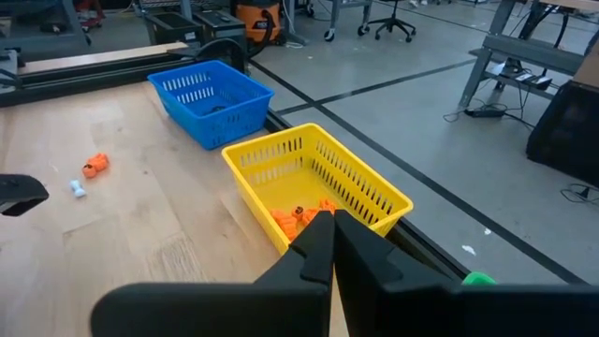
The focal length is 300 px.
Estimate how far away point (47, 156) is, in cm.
36.5
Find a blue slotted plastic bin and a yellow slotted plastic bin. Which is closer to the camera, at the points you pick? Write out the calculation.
Blue slotted plastic bin: at (211, 98), depth ≈ 48.8 cm
Yellow slotted plastic bin: at (360, 183), depth ≈ 29.6 cm
Compare the depths: 29.6 < 48.8
Closer: yellow slotted plastic bin
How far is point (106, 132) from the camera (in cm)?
41.1
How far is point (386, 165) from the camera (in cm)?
175.2
